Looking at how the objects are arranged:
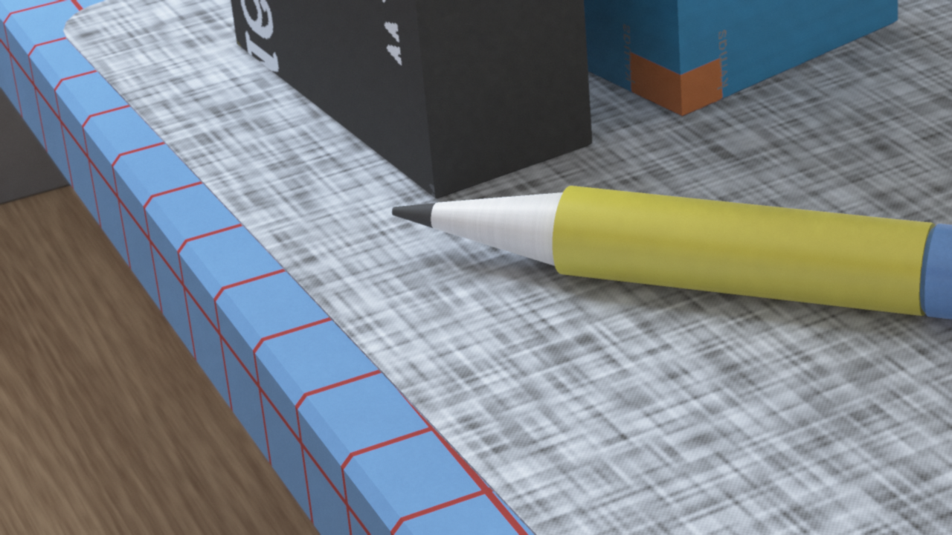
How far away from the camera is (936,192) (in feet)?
1.567

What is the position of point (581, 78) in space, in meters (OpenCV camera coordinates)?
(0.021, -0.038, 0.497)

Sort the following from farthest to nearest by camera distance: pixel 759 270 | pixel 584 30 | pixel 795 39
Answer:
pixel 795 39
pixel 584 30
pixel 759 270

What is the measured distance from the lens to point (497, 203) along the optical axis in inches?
18.15

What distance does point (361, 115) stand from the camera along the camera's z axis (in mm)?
510

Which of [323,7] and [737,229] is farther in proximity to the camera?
[323,7]

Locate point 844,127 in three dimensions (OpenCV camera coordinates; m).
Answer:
(0.076, -0.029, 0.504)

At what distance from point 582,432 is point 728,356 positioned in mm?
34

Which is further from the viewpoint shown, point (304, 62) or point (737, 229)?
point (304, 62)

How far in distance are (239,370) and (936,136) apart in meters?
0.149

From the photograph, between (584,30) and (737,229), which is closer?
(737,229)

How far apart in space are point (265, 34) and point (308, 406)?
13.6 cm

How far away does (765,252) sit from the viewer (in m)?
0.439

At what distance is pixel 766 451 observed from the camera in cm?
40.8

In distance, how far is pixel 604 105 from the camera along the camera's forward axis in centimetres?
52.1

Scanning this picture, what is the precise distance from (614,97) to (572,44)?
35 mm

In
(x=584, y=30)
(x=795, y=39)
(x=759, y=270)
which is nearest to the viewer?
(x=759, y=270)

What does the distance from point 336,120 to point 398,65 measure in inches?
1.62

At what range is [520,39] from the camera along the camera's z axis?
485 millimetres

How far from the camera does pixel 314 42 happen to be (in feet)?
1.705

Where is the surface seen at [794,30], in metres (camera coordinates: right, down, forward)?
(0.068, -0.051, 0.524)

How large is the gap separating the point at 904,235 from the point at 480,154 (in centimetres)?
9.7

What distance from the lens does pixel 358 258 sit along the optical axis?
0.473m
